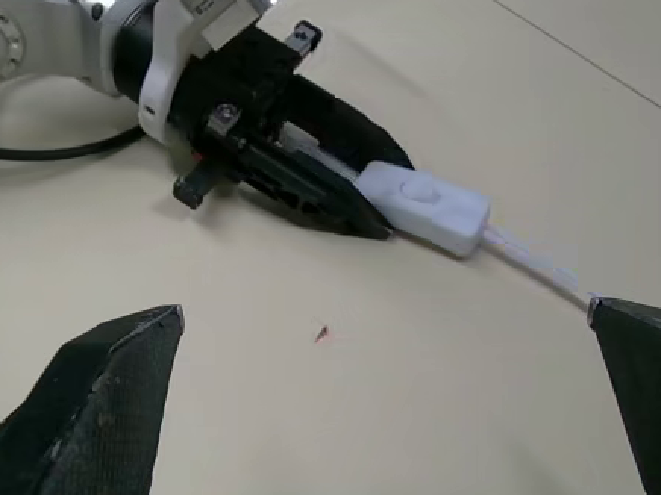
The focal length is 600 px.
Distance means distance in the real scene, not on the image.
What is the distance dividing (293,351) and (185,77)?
0.386 ft

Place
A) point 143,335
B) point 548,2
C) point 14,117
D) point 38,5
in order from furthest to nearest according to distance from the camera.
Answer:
point 548,2 > point 14,117 > point 38,5 > point 143,335

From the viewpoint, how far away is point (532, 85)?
331 mm

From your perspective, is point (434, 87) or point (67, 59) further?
point (434, 87)

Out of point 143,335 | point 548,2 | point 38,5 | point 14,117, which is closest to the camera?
point 143,335

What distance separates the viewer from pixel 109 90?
271 mm

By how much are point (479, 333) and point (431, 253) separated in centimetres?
4.2

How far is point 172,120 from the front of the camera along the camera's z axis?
0.825 ft

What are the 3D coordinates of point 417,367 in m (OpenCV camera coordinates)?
(0.032, 0.044, 0.218)

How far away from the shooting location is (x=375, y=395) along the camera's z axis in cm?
21.0

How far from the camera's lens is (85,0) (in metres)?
0.242

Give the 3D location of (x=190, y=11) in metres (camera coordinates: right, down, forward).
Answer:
(-0.050, -0.085, 0.215)

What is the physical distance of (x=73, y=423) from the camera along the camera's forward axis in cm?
6.2

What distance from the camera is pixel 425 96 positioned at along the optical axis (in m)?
0.322

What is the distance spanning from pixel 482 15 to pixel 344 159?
0.172m

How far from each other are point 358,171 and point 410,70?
9.5cm

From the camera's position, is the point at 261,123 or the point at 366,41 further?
the point at 366,41

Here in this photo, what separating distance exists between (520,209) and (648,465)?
0.640 feet

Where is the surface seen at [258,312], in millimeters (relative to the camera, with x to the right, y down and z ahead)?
(-28, 26, 233)

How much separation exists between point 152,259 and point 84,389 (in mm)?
188

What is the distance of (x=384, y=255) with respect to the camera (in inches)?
9.92

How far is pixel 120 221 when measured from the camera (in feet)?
0.858

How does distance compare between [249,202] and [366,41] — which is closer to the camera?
[249,202]
